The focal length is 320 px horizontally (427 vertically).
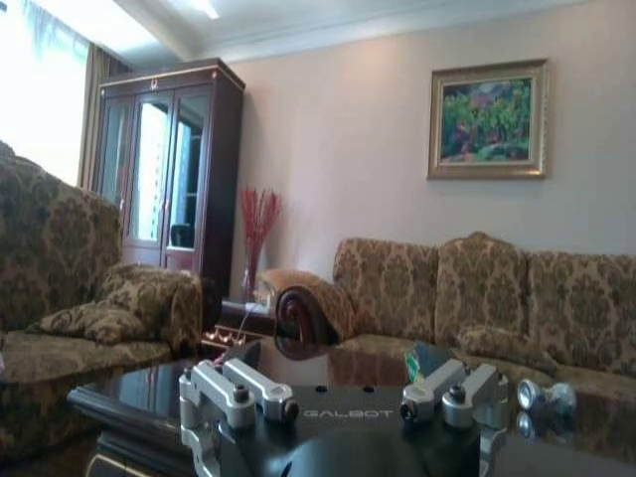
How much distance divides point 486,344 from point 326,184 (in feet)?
5.36

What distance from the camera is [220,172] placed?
9.580 feet

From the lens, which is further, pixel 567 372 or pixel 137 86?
pixel 137 86

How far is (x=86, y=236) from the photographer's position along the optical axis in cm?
160.5

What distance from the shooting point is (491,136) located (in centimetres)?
236.8

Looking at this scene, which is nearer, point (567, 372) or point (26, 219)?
point (26, 219)

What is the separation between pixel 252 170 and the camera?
3.09 m

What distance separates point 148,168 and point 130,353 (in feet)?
7.60

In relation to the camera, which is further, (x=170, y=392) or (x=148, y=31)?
(x=148, y=31)

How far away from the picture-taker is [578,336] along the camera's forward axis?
5.854 feet

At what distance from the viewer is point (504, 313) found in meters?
1.95

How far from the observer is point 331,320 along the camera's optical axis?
183.4 centimetres

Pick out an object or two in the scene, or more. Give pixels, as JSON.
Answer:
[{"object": "green wrapper", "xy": [422, 361]}]

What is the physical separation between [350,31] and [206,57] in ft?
5.13

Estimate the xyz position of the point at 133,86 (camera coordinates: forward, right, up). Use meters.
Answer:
(3.153, -1.853, 1.142)

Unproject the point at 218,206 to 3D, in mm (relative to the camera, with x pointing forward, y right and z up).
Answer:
(2908, -936, 242)

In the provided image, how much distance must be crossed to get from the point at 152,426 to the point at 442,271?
6.352 feet

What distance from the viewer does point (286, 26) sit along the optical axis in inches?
119.67
